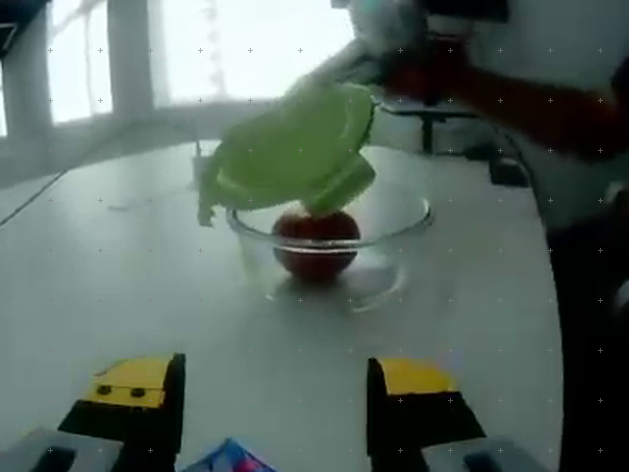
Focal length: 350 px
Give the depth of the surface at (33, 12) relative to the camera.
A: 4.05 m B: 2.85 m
B

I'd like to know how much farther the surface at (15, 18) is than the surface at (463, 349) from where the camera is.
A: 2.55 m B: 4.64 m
A

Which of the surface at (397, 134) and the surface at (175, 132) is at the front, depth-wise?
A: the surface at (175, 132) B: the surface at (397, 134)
B

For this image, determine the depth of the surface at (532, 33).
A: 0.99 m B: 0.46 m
A

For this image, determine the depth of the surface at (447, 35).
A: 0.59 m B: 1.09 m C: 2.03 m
B

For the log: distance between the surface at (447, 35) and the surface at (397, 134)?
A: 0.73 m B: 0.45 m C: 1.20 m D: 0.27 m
B

